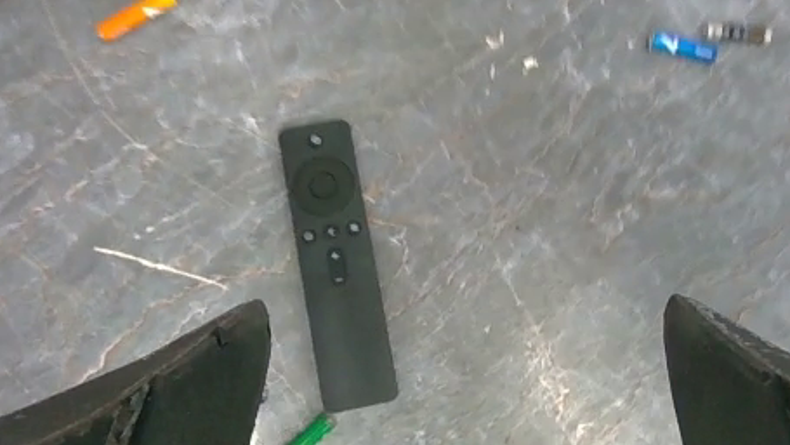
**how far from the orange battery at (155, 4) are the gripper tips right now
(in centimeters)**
31.2 centimeters

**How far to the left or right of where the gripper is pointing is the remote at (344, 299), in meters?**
0.065 meters to the left

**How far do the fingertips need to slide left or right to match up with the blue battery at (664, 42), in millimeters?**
116 millimeters to the right

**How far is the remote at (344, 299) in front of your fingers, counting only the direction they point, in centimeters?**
11.8 centimeters

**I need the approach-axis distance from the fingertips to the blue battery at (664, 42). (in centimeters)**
26.4 centimeters

